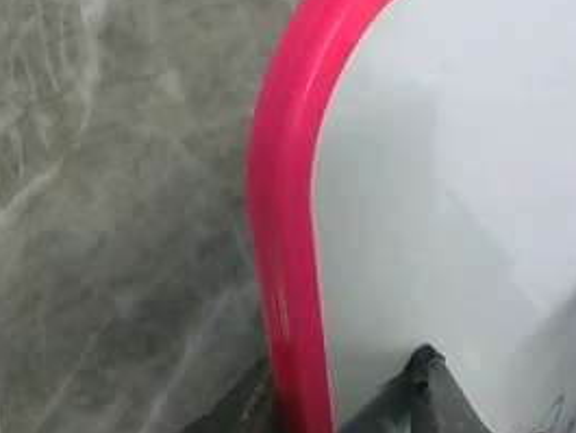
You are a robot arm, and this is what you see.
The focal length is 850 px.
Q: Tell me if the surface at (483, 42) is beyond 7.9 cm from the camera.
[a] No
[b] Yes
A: [b] Yes
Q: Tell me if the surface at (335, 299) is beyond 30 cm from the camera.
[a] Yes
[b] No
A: [b] No
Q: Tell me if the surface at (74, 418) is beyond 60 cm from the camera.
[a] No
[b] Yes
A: [a] No
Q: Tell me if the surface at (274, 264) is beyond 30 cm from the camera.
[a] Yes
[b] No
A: [b] No
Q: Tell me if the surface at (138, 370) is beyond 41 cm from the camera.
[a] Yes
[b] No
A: [b] No
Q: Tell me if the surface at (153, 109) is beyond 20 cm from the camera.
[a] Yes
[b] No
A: [a] Yes
